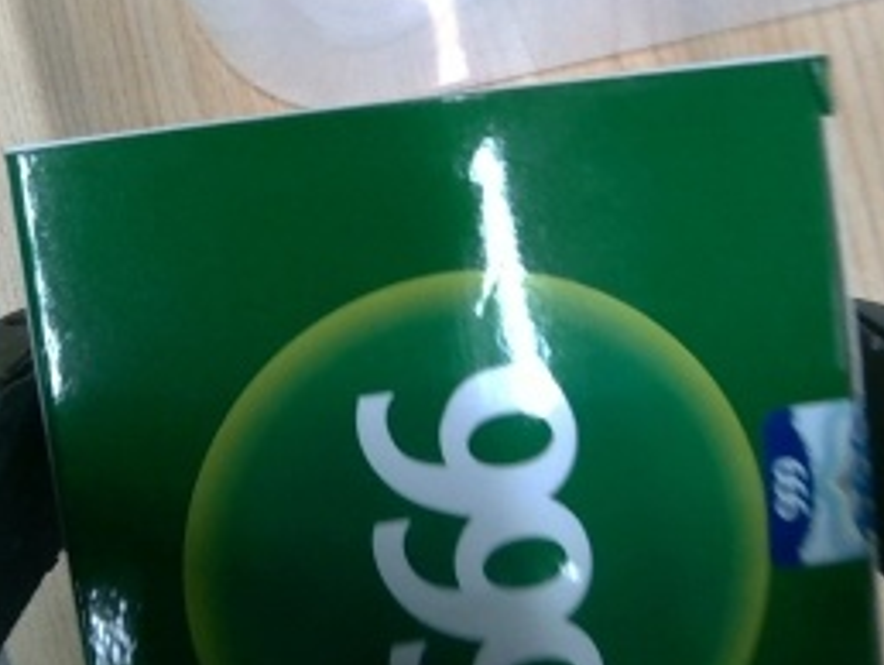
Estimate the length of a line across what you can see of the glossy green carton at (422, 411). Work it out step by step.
Actual size ≈ 7.1 cm
Edge pixels: (52, 451), (849, 367)
Size in the image = √((849 - 52)² + (451 - 367)²) = 801 px
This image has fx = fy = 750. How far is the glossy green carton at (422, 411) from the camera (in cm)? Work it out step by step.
Depth = focal length · actual size / size in the image = 750 · 7.1 / 801 = 6.6 cm
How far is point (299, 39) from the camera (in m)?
0.143
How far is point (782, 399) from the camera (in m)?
0.069
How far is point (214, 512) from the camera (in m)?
0.063
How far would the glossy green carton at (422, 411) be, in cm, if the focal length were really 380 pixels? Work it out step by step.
Depth = focal length · actual size / size in the image = 380 · 7.1 / 801 = 3.4 cm
